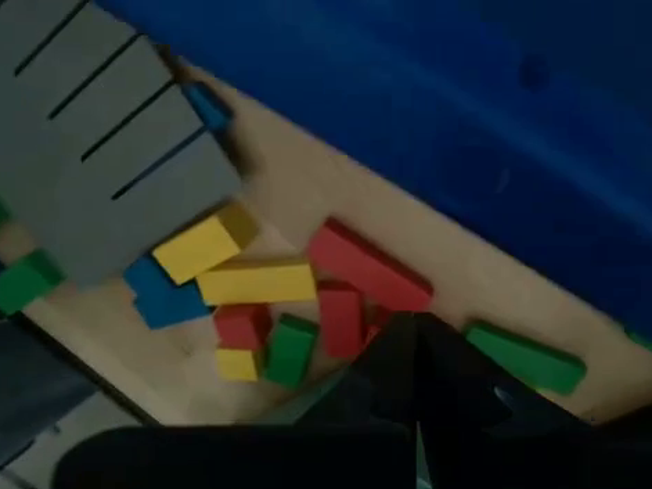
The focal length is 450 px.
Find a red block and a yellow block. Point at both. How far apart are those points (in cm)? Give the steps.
Red block: pixel (343, 254), depth ≈ 30.4 cm
Yellow block: pixel (218, 237), depth ≈ 30.5 cm
Gap across the image ≈ 8.7 cm
Depth gap = 30.5 − 30.4 = 0.1 cm
Total distance = √(gap across the image² + depth gap²) = √(8.7² + 0.1²) = 8.7 cm
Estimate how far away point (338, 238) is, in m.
0.299
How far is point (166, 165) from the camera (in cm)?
30.6
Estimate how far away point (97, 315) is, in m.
0.378
